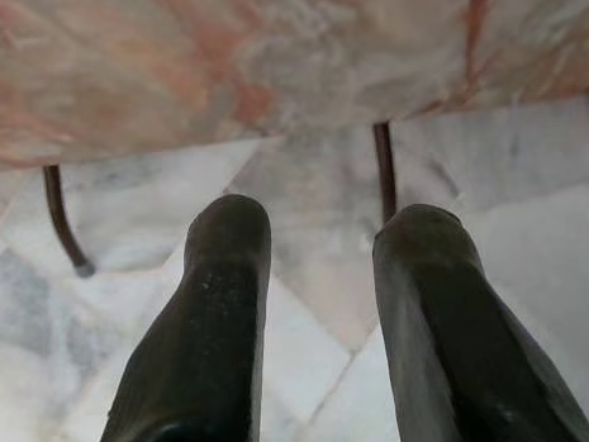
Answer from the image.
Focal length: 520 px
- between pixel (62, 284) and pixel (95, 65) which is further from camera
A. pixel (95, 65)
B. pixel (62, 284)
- B.
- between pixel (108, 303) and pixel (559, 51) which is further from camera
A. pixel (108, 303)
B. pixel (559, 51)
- A.
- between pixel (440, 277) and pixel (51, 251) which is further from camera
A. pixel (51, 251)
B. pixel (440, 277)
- A.
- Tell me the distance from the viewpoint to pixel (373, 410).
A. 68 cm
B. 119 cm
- A.
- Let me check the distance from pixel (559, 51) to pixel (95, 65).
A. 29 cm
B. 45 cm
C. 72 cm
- B.
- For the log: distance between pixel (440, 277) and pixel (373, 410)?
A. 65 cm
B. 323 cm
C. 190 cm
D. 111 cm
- A.
